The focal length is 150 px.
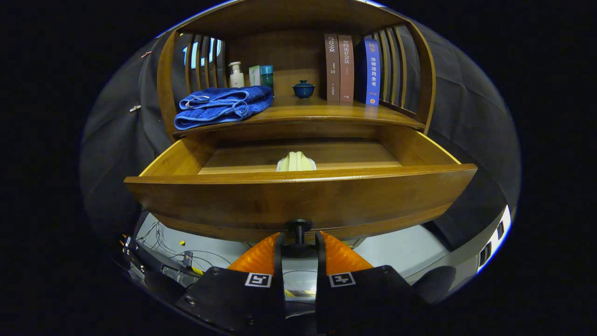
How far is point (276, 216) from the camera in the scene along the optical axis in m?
0.134

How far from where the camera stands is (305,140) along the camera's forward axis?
0.418 meters

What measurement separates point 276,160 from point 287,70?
1.340ft

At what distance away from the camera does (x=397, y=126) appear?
30.4 cm

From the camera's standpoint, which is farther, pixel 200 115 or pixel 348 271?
pixel 200 115

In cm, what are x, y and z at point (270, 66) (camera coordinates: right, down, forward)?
(-9.5, -37.3, 33.7)

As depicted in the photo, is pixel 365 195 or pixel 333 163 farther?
pixel 333 163

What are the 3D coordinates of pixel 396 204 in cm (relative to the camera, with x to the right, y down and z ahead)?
(9.7, 3.6, 13.3)

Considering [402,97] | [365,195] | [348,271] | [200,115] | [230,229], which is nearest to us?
[348,271]

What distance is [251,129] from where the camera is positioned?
0.408 metres

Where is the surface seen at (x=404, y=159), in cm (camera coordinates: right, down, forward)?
(24.1, -3.9, 29.8)

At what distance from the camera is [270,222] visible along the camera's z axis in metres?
0.139

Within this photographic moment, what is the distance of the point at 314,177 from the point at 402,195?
9.4 cm

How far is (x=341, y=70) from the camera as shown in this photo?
1.011 ft

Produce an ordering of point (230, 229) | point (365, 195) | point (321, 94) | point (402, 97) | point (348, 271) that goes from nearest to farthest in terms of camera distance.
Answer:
point (348, 271)
point (365, 195)
point (230, 229)
point (402, 97)
point (321, 94)

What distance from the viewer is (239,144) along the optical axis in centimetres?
41.6

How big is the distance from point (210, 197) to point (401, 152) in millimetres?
383

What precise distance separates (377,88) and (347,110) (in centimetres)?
17.5

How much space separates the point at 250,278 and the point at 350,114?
0.284 meters

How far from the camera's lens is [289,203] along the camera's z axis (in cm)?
12.5

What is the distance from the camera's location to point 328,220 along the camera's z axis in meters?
0.139

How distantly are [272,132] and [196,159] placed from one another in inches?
8.85
